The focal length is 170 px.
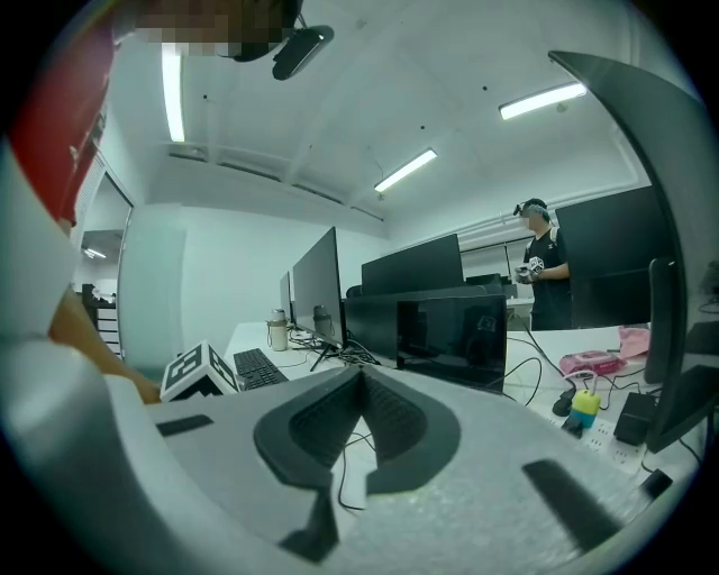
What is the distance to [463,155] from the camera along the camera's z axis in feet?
7.708

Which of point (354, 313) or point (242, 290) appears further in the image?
point (242, 290)

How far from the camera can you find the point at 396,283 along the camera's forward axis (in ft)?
2.746

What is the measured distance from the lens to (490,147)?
1.932 m

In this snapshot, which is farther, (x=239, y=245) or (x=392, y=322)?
(x=239, y=245)

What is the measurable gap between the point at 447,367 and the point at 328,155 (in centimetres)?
354.2

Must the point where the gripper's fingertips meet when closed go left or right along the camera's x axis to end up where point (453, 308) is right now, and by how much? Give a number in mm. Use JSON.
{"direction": "right", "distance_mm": 235}

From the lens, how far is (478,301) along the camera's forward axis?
1.116ft

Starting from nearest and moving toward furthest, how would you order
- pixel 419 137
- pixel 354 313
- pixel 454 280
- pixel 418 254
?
pixel 454 280
pixel 418 254
pixel 354 313
pixel 419 137

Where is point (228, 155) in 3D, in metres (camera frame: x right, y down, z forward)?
(-2.535, -2.447, 2.268)

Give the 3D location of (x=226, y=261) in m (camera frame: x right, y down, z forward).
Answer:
(-2.250, -0.373, 2.377)

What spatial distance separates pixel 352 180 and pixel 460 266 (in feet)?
11.968

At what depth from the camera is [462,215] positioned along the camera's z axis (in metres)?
2.890

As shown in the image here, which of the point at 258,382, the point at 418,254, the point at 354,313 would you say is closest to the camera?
the point at 258,382

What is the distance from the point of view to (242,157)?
2420 mm

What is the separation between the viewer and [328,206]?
150.09 inches

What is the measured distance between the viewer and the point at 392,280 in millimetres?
856

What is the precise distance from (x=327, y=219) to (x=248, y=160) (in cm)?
210.0

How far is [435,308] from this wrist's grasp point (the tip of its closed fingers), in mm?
382

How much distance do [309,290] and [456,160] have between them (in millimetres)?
3562

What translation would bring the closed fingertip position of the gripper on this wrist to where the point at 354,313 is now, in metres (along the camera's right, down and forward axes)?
(-0.027, 0.095, 0.708)

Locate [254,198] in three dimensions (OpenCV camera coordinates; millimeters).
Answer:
(-2084, -1665, 2781)

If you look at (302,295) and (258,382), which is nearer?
(258,382)

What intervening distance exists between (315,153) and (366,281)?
2966 mm

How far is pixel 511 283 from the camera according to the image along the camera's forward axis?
249.2 cm

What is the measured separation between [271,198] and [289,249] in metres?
1.174

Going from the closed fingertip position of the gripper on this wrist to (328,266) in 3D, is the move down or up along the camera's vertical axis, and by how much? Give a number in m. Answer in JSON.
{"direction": "up", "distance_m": 0.106}
